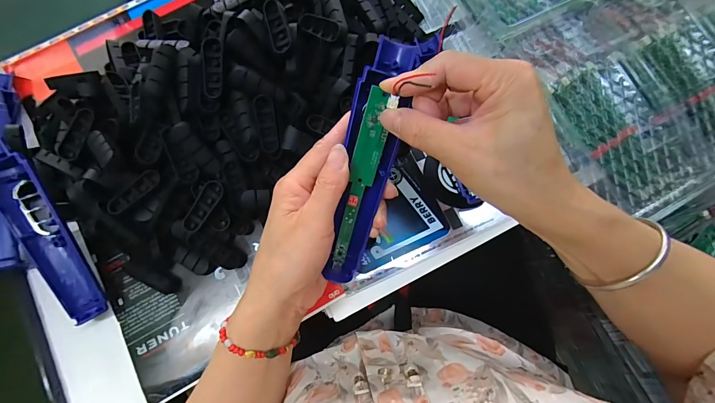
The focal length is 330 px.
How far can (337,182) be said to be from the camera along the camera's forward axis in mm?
221

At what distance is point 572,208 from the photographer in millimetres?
186

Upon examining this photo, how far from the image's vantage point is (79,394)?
0.965 feet

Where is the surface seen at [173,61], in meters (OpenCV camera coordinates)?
(-0.154, -0.117, 0.275)

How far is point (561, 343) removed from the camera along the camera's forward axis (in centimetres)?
64.3

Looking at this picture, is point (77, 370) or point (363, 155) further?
point (77, 370)

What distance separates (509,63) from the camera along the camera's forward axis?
179mm

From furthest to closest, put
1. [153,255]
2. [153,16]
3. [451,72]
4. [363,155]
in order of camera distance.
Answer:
[153,16] → [153,255] → [363,155] → [451,72]

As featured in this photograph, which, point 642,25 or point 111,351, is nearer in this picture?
point 111,351

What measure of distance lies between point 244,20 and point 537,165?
253 millimetres

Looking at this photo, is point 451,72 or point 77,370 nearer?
point 451,72

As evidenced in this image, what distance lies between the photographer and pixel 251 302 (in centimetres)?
21.5

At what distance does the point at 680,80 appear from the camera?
1.101 ft

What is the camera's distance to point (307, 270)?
0.688 feet

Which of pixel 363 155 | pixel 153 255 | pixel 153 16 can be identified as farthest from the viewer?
pixel 153 16

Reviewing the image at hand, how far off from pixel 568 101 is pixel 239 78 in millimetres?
310

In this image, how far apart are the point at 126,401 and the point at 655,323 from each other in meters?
0.418

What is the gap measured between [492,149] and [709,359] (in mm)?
197

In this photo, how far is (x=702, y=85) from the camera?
0.336 m

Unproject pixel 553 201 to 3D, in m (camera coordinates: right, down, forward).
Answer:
(0.110, 0.000, 0.185)

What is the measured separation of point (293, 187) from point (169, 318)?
0.626 feet

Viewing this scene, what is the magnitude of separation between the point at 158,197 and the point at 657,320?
0.385m

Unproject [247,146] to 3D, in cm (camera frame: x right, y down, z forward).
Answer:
(-9.6, -4.8, 29.0)
